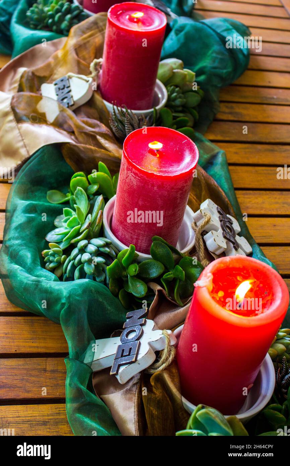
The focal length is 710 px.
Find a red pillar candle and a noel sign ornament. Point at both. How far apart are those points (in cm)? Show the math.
Red pillar candle: pixel (153, 186), depth ≈ 74.1 cm
Noel sign ornament: pixel (130, 347), depth ≈ 71.2 cm
Offset in the image plane ≈ 16.5 cm
Depth offset = 74.1 − 71.2 = 2.9 cm
Distance = √(offset in the image plane² + depth offset²) = √(16.5² + 2.9²) = 16.8 cm
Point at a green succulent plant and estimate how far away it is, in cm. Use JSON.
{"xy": [151, 271], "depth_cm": 77.0}
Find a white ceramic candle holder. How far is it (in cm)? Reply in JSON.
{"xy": [254, 393], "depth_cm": 71.0}
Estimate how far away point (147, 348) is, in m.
0.70
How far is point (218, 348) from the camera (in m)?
0.64
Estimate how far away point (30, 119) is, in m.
0.97
